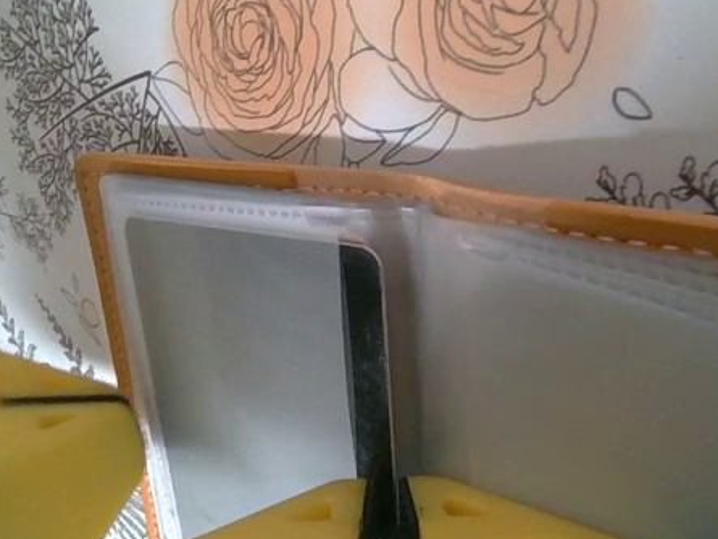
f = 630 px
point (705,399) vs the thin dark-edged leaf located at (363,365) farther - The thin dark-edged leaf located at (363,365)
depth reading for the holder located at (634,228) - 0.07 m
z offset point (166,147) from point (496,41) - 0.05 m
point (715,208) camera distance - 0.06 m
